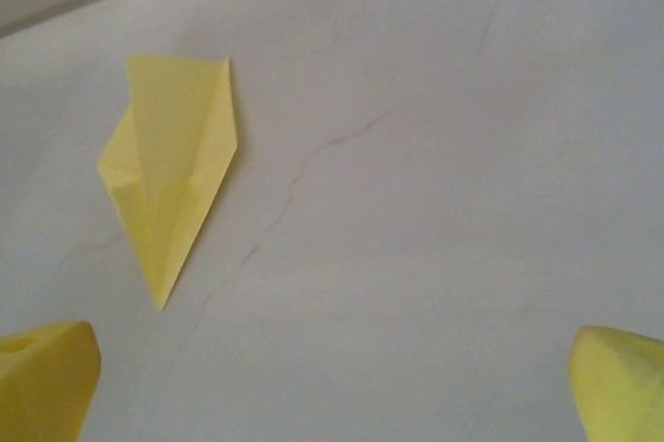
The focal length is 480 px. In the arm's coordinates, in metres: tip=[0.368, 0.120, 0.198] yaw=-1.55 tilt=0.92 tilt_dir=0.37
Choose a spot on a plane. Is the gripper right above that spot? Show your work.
Plane: at (173, 165)
Spot straight below the gripper: (479, 361)
Offset right in the image ~ -0.216 m
Offset up in the image ~ 0.146 m
Image right, in the arm's axes = (cos(yaw), sin(yaw)) = (cos(-1.55), sin(-1.55)) = (0.021, -1.000)
Image up, in the arm's axes = (-sin(yaw), cos(yaw)) = (1.000, 0.021)
Move = offset right * image right + offset up * image up = -0.216 * (0.021, -1.000) + 0.146 * (1.000, 0.021) = (0.141, 0.219) m
New position = tip + move = (0.368, 0.120) + (0.141, 0.219) = (0.509, 0.339) m
Distance to move = sqrt(0.141**2 + 0.219**2) = 0.260 m
Lined up (within 0.02 m)? 0.260 >= 0.02, so no
